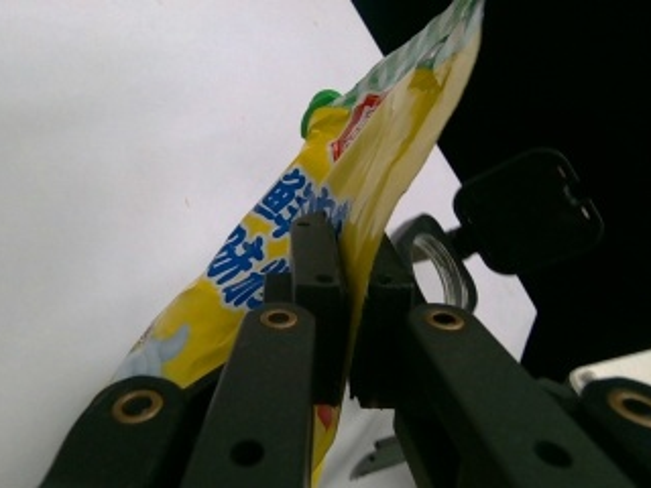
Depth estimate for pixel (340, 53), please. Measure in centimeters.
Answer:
46.8 cm
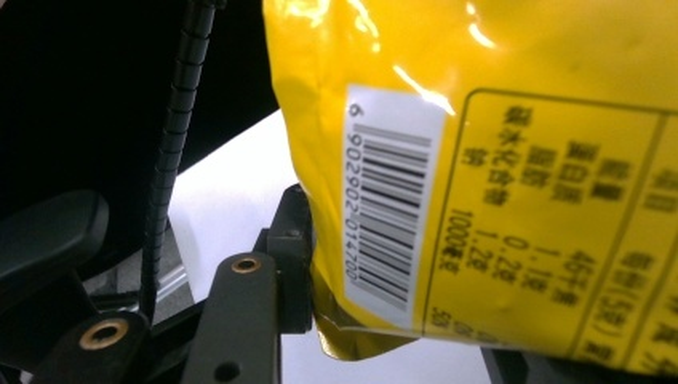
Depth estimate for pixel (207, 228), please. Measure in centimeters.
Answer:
33.3 cm
